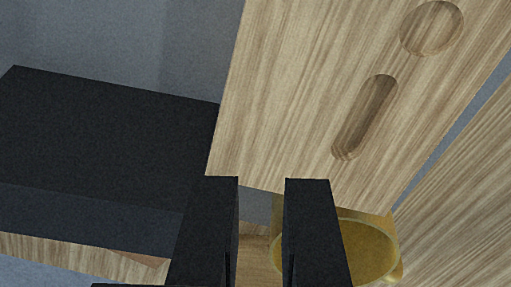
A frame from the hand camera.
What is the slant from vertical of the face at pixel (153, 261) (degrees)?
90
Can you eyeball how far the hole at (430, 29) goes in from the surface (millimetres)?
3
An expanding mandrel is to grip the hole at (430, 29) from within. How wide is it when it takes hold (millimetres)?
20
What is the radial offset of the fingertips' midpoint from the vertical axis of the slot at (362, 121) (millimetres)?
41
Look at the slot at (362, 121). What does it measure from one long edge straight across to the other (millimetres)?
14
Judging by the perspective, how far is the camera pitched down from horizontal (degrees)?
48
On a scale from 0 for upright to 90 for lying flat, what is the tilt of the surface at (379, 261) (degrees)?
0
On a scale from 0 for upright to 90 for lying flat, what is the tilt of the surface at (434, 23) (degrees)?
90
